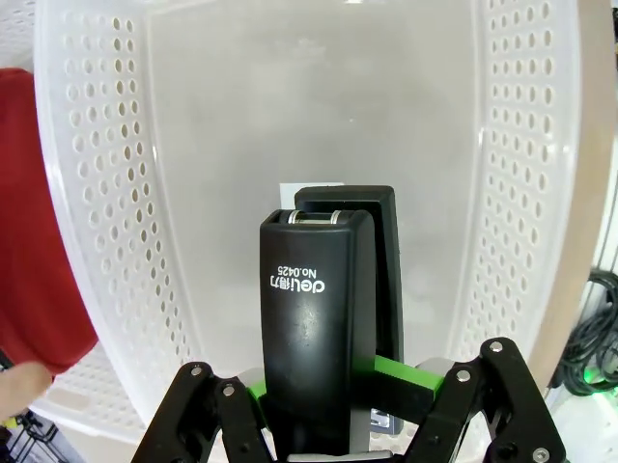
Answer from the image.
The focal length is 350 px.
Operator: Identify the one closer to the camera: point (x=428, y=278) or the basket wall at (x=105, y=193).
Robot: the basket wall at (x=105, y=193)
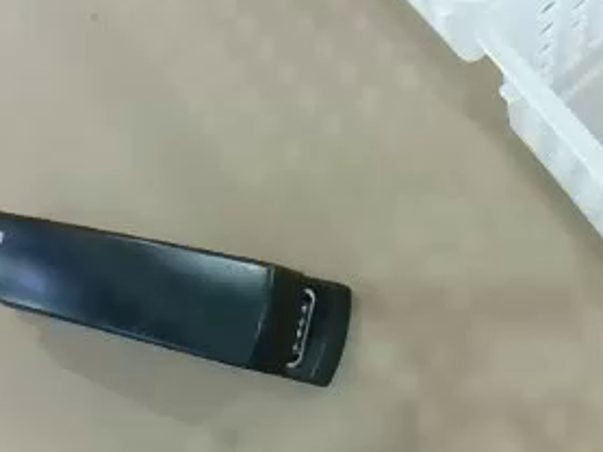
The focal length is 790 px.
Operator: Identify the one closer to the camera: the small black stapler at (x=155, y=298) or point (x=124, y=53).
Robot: the small black stapler at (x=155, y=298)
